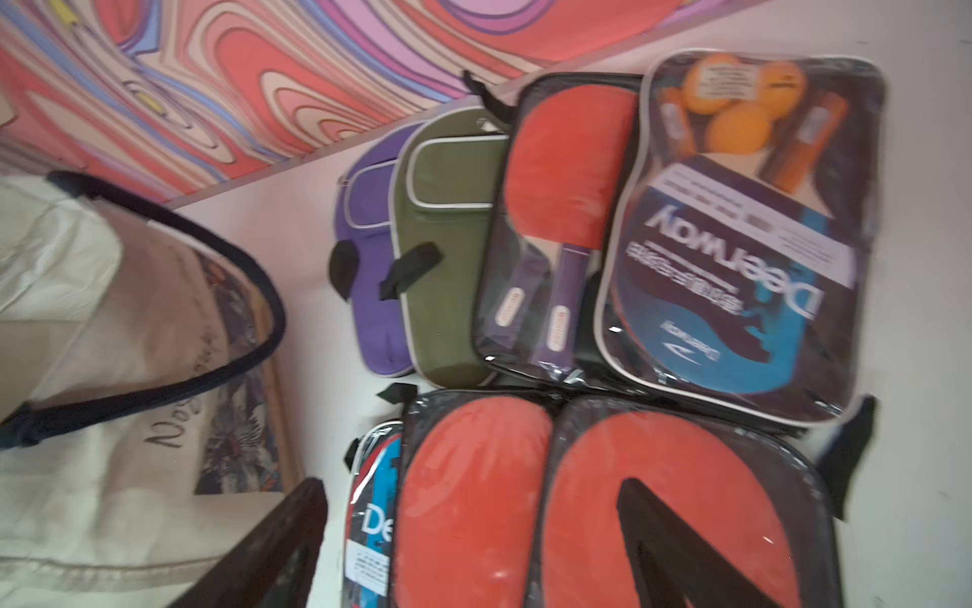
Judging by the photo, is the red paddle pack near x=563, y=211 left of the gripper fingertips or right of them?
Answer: Right.
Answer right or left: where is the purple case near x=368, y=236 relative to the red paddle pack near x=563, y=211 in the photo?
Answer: Left.
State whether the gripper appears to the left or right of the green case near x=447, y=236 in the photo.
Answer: Right.
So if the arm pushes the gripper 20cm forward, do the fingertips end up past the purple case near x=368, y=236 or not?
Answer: No.
